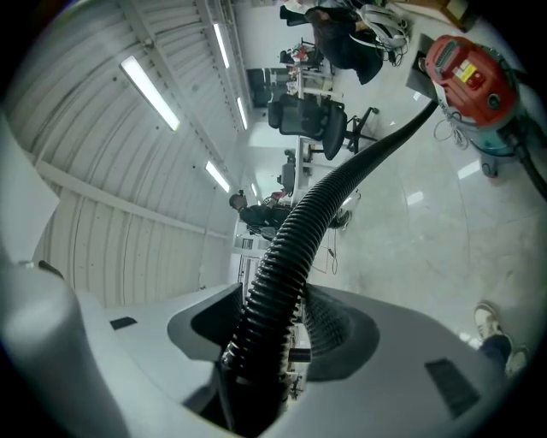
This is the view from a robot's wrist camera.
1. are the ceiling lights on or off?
switched on
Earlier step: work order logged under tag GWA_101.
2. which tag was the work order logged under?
The work order was logged under GWA_101.
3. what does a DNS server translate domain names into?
IP addresses
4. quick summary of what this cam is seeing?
A sideways fisheye view of a bright workshop or office with a ribbed black hose, a red machine, office chairs and a few people.
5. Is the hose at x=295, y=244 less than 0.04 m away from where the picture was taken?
no
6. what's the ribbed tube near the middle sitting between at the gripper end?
It passes between the two pale jaw-like parts of the gripper.
